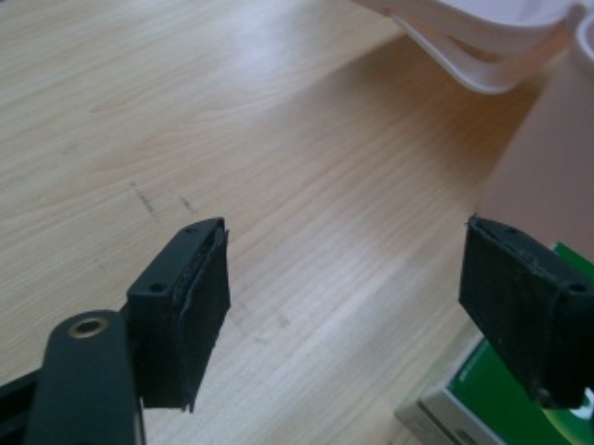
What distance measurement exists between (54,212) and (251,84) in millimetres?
174

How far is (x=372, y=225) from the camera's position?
0.262m

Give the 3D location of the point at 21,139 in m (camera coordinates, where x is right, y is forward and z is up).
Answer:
(-0.200, 0.293, 0.060)

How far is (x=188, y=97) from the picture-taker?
12.62 inches

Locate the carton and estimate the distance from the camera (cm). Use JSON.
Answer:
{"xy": [503, 397], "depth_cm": 13.7}

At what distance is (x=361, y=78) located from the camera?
0.338 meters

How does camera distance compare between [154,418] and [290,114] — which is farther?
[290,114]

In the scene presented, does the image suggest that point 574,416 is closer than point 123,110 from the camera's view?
Yes

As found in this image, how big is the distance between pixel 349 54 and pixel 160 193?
207 mm

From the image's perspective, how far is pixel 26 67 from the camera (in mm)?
335

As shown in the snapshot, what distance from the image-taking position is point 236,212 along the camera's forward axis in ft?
0.870

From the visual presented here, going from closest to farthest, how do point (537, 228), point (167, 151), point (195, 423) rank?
point (195, 423), point (537, 228), point (167, 151)

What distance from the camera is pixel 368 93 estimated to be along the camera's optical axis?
32.8 centimetres

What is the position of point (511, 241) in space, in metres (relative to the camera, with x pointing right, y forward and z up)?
(0.046, 0.086, -0.004)

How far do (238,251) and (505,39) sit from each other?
7.18 inches

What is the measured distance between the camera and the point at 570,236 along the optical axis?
0.700ft

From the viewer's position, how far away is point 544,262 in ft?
0.252

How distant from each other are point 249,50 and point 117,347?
1.107 ft
